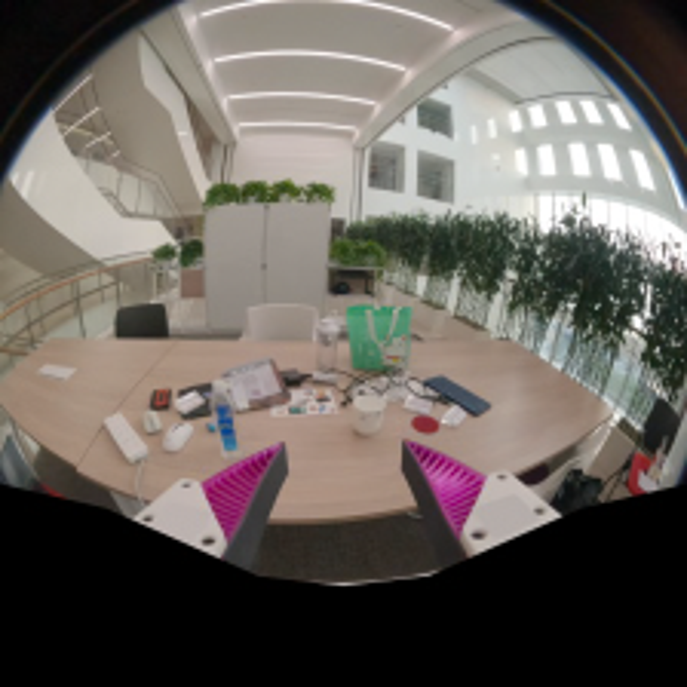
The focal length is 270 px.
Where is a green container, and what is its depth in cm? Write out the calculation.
Pixel: (372, 335)
Edge pixels: (351, 338), (409, 338)
Size in pixels = 409 - 351 = 58 px
True size ≈ 23.7 cm
Distance from the camera = focal length · true size / size in pixels = 270 · 23.7 / 58 = 110.3 cm
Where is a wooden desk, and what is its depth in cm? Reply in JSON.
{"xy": [308, 461], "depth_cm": 60.4}
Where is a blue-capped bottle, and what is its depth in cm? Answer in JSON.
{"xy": [222, 424], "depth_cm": 54.7}
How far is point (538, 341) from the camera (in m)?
2.347
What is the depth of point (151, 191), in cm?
381.6
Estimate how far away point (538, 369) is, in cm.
121.1
